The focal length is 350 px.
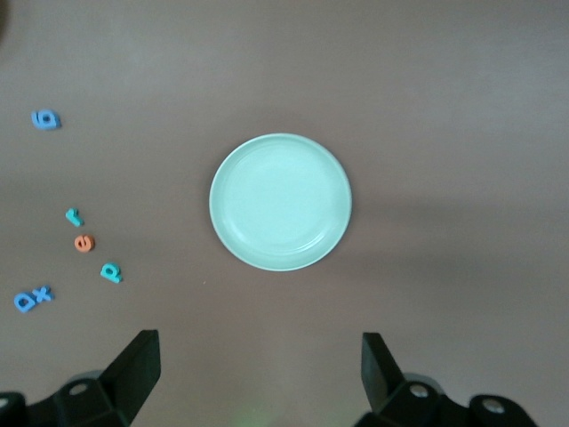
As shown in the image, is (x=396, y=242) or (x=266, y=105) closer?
(x=266, y=105)

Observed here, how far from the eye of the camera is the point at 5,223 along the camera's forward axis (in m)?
0.528

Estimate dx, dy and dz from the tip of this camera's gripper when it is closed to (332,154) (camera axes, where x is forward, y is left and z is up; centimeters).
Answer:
(32.8, -7.5, 14.6)

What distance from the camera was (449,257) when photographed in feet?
1.729

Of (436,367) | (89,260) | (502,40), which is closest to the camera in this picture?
(502,40)

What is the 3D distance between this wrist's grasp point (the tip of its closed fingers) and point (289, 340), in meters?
0.433

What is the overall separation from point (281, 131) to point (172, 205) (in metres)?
0.196

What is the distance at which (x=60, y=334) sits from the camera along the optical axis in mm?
578

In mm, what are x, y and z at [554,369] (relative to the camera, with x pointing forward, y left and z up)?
(573, -449, -260)

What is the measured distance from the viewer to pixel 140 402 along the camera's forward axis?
0.421ft

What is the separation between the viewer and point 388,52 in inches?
17.91

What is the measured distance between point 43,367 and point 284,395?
0.426m

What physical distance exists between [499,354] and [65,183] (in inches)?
29.22

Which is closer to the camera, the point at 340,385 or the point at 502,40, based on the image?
the point at 502,40

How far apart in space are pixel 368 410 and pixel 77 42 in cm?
73.2

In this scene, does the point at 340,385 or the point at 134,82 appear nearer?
the point at 134,82

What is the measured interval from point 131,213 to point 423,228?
44.3 cm

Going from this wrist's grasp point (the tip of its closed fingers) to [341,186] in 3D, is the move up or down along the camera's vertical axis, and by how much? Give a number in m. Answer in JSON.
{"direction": "up", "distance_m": 0.100}

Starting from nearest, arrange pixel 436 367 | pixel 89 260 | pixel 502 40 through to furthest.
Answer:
1. pixel 502 40
2. pixel 89 260
3. pixel 436 367

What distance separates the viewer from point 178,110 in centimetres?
48.0

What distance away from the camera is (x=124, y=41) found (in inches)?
18.04

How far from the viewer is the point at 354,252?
528 millimetres

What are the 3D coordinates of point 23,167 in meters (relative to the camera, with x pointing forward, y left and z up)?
(0.505, 0.390, 0.070)

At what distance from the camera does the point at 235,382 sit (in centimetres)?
59.4

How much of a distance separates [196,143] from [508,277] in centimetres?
51.6

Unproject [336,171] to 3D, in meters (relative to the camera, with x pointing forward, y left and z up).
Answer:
(0.476, -0.069, 0.060)

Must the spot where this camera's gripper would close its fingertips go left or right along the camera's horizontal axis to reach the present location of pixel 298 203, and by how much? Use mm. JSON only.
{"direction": "right", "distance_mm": 28}
